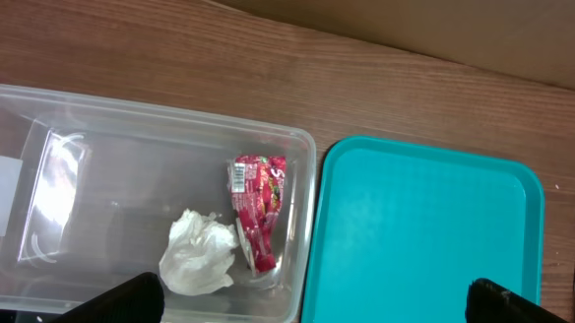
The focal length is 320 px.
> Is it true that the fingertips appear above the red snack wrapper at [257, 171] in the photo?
no
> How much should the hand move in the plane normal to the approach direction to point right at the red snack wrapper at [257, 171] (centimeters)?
6.8 cm to the left, 8.5 cm down
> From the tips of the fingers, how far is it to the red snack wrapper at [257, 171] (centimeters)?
28.8 cm
